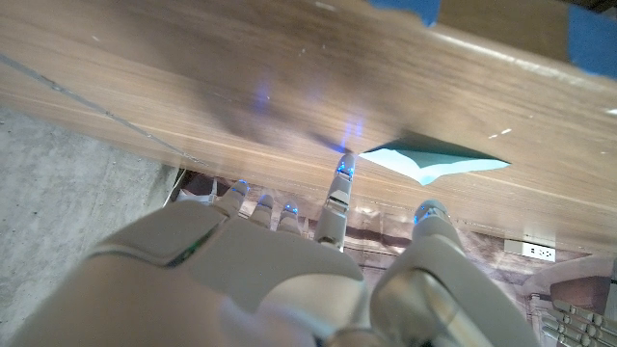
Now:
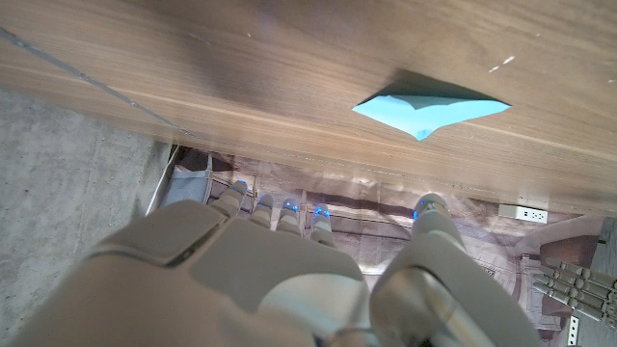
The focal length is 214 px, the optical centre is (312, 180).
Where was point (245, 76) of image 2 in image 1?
[259, 124]
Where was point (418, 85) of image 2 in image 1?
[422, 142]
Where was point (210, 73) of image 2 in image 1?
[227, 120]
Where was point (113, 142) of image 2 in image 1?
[123, 165]
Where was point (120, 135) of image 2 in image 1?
[130, 159]
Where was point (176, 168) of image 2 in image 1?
[182, 192]
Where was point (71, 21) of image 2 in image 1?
[108, 77]
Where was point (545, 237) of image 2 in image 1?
[554, 276]
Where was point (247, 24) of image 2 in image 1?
[266, 90]
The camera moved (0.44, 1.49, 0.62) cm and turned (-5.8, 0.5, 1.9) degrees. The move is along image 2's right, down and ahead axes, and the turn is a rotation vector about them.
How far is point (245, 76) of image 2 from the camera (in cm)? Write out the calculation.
Same point in image 1: (259, 124)
Lens distortion: small, but non-square pixels can throw off triangulation
Depth ≈ 16.0 cm
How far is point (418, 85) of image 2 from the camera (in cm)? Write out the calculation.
Same point in image 1: (422, 142)
Lens distortion: small, but non-square pixels can throw off triangulation
Depth ≈ 13.1 cm
